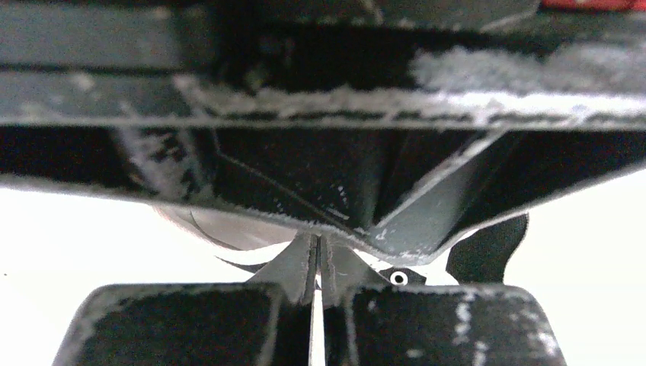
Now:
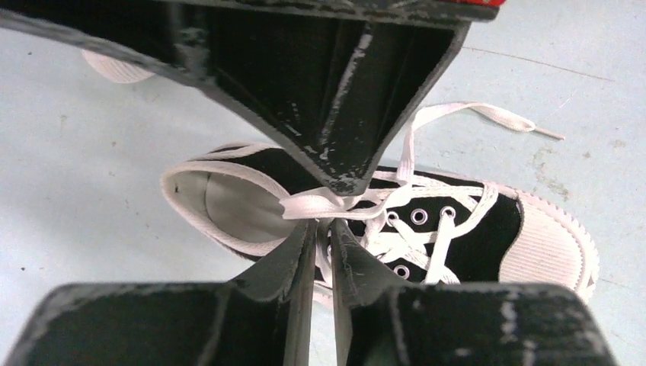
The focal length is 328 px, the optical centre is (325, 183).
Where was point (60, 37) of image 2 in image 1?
moved
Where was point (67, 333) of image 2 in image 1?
on the gripper
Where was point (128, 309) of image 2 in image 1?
on the gripper
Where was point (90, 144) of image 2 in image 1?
hidden
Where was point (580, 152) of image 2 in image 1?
hidden
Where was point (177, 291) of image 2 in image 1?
on the gripper
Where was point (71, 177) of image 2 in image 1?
hidden
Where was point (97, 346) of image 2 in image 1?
on the gripper
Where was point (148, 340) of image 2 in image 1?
on the gripper
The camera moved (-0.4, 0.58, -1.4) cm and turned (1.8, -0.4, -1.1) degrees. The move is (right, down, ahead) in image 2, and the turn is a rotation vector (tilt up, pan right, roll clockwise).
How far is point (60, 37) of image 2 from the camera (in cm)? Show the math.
In image 1: it moved, so can't triangulate
Estimated depth: about 5.9 cm
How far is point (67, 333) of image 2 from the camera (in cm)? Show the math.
In image 1: it moves with the camera, so can't triangulate
Estimated depth: about 3.1 cm
